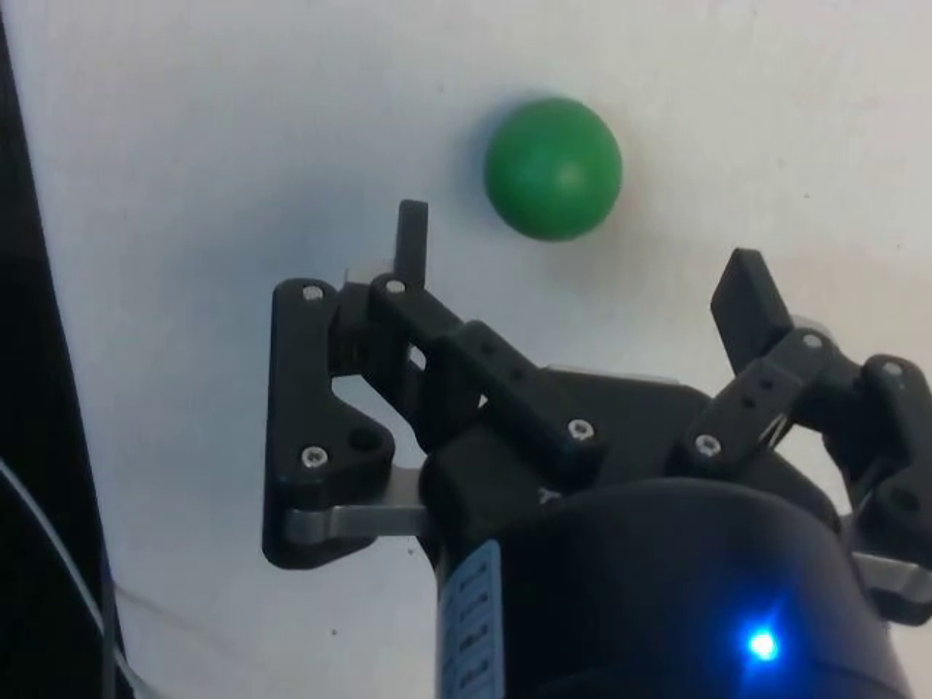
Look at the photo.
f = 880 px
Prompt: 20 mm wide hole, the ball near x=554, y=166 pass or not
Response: no

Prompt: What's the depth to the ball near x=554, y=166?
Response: about 261 mm

